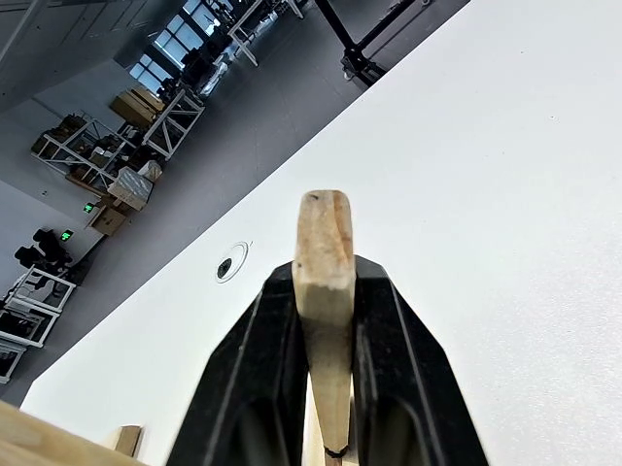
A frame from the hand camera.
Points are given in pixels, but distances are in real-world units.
How far from point (420, 80) is point (355, 122)? Roughly is fine. Answer: 8 cm
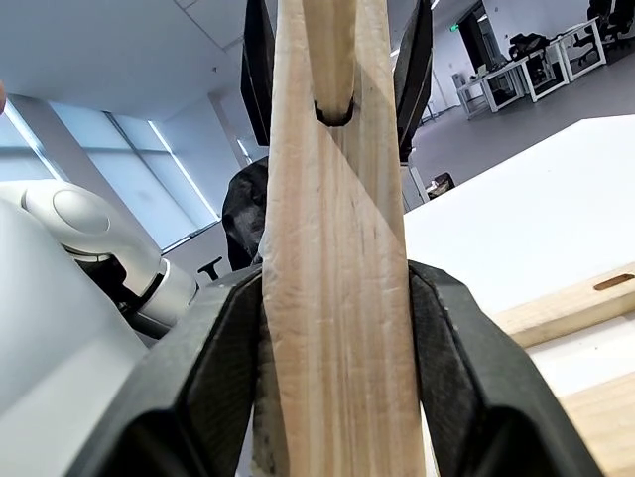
How far from point (273, 396) is point (317, 304)? Roughly is fine. Answer: 3 cm
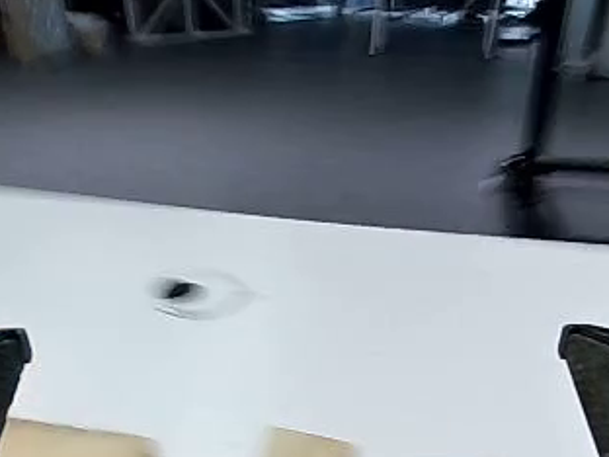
How far from point (118, 293) is point (256, 270)? Roughly is fine. Answer: 9 cm
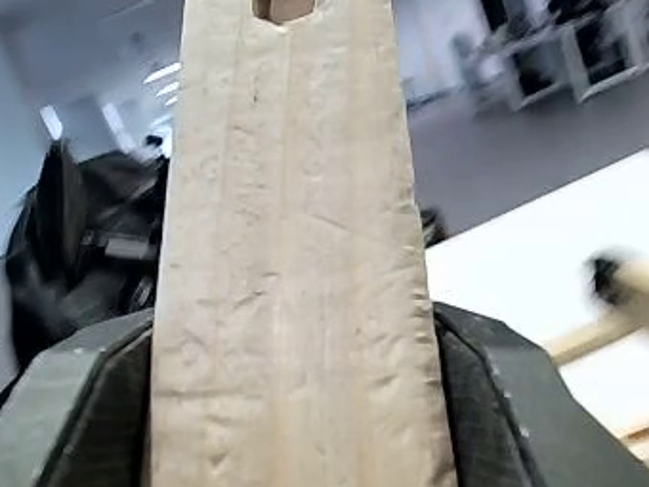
How far from point (308, 403) is point (375, 426)? Roughly is fine. Answer: 1 cm
